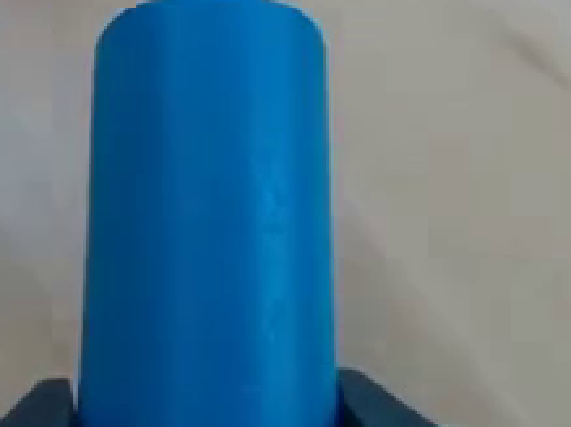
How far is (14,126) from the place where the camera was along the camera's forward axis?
18.4 cm

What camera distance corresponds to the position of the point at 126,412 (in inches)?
3.60

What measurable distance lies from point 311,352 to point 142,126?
3.4 cm

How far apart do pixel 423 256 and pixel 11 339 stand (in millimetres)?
89

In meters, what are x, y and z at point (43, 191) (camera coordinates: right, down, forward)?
(-0.053, -0.005, 0.180)

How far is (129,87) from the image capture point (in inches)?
4.13

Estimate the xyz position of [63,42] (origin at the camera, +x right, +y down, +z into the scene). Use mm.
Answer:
(-51, -39, 192)

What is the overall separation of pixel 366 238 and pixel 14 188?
0.251 ft

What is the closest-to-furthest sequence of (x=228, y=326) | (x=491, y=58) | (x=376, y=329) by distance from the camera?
(x=228, y=326) → (x=376, y=329) → (x=491, y=58)

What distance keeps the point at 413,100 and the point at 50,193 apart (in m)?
0.08

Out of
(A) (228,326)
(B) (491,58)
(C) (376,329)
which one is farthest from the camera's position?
(B) (491,58)

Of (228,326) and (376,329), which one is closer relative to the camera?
(228,326)

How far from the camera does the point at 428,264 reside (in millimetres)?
188

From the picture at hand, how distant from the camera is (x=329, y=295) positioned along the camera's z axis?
0.347 feet

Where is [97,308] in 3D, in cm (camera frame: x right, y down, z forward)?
(-2.2, 1.1, 9.8)

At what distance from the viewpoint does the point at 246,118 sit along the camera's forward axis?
103mm

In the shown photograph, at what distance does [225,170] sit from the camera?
100 mm

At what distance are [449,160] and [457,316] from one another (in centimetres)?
3.5

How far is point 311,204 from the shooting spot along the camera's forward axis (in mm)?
106

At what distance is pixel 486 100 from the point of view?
0.663 feet

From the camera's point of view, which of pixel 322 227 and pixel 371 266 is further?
pixel 371 266

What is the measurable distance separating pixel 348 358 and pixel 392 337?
0.01 metres

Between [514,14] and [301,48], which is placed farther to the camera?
[514,14]
